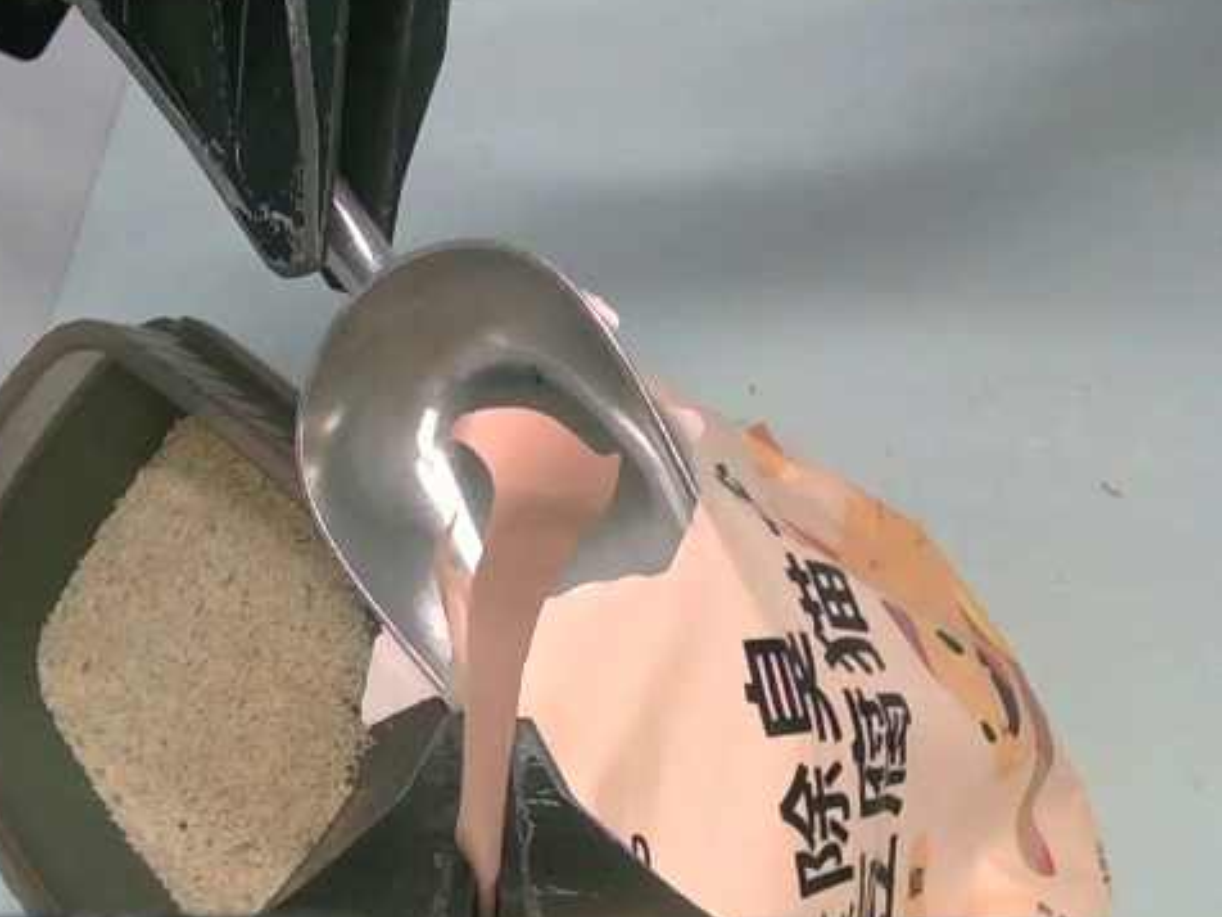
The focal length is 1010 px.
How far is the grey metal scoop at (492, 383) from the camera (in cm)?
22.3
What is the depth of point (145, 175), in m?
0.639
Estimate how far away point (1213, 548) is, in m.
0.338
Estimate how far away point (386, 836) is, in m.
0.095
